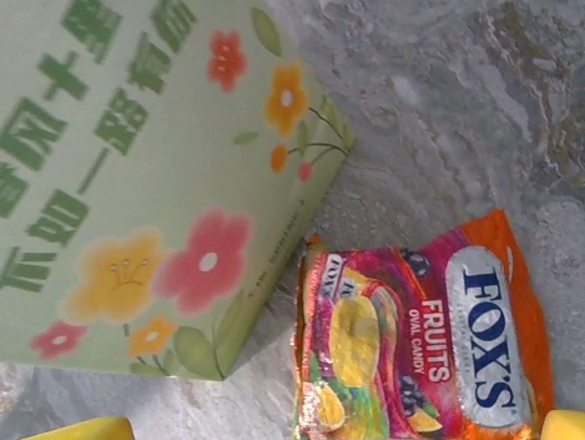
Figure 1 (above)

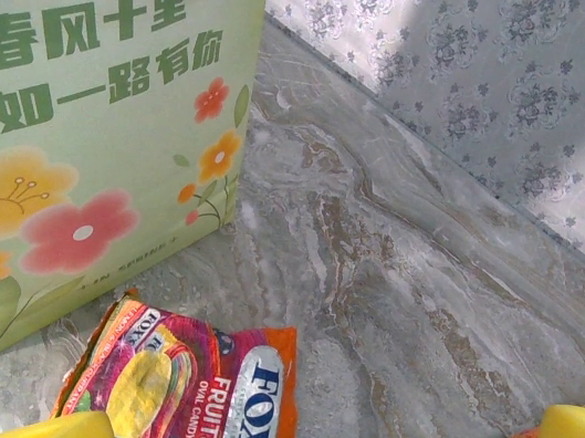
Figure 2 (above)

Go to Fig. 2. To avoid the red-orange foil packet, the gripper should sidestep right.
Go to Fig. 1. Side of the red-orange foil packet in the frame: right.
